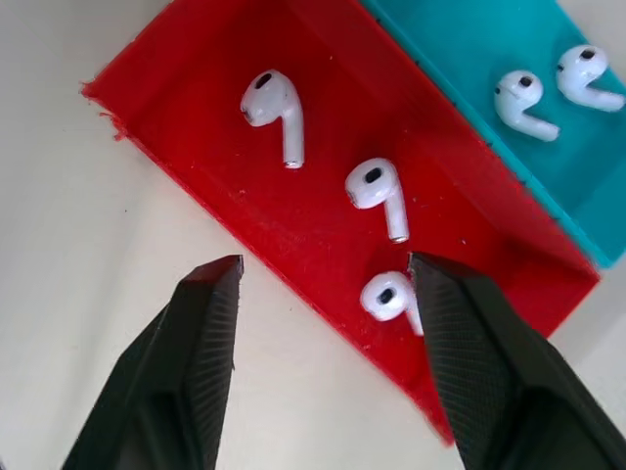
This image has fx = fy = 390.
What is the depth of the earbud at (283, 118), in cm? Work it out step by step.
Physical size: about 3.2 cm
Endpoints: (253, 82), (303, 141)
Size in the image = sqrt((303 - 253)^2 + (141 - 82)^2) = 77 px
Distance from the camera = focal length * physical size / size in the image = 390 * 3.2 / 77 = 16.2 cm
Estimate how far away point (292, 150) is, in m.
0.169
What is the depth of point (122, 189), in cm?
17.3
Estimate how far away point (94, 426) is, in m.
0.059
